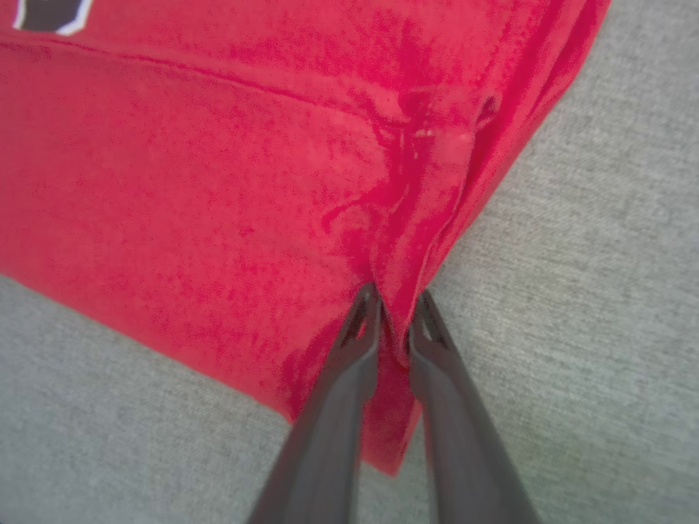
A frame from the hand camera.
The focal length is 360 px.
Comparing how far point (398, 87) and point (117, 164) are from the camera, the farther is point (117, 164).
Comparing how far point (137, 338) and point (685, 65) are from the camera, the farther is point (137, 338).
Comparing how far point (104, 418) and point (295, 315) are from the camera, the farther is point (104, 418).
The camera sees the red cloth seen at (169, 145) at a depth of 11cm.
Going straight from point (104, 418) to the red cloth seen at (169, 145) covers 9cm.
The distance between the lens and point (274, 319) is 11cm.
